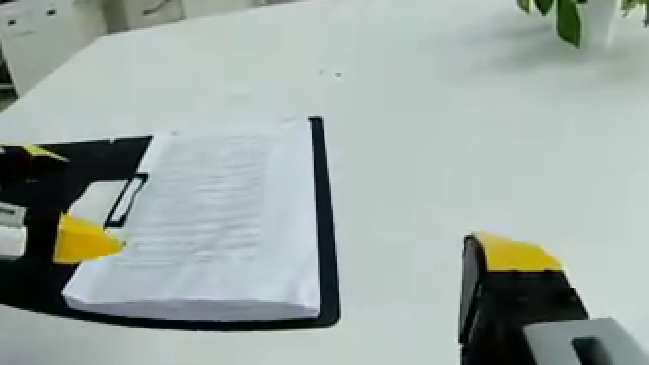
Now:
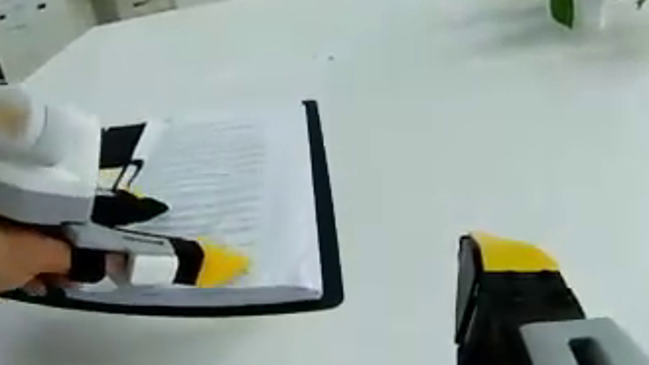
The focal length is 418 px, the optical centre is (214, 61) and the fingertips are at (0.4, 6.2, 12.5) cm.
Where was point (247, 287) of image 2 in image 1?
[245, 302]
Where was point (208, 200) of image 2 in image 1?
[211, 215]
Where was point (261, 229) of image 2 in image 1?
[261, 245]
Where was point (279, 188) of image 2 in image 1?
[281, 204]
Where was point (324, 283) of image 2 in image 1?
[321, 301]
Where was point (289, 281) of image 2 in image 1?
[287, 298]
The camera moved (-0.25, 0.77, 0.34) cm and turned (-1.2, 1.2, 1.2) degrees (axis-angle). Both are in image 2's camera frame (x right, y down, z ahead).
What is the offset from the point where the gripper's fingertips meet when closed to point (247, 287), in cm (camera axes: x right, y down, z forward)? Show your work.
In image 1: (245, 302)
Lens distortion: too large to triangulate
Depth ≈ 26.9 cm
Right of the camera ≈ 2.4 cm
Down from the camera ≈ 16.2 cm
Offset = (right, down, depth) - fingertips = (2.4, 16.2, 26.9) - (0.4, 6.2, 12.5) = (2.0, 10.0, 14.4) cm
Would closing now pinch that exact spot? no
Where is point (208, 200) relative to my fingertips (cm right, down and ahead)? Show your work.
In image 1: (211, 215)
Lens distortion: small
With the camera's turn undone = (211, 215) rotated by (1.2, -1.2, -1.2) degrees = (205, 205)
Parallax in y = 205 - 200 = 5 px, too small to triangulate
Depth ≈ 38.0 cm
Right of the camera ≈ -0.6 cm
Down from the camera ≈ 13.1 cm
Offset = (right, down, depth) - fingertips = (-0.6, 13.1, 38.0) - (0.4, 6.2, 12.5) = (-1.0, 6.9, 25.5) cm
Would closing now pinch that exact spot? no
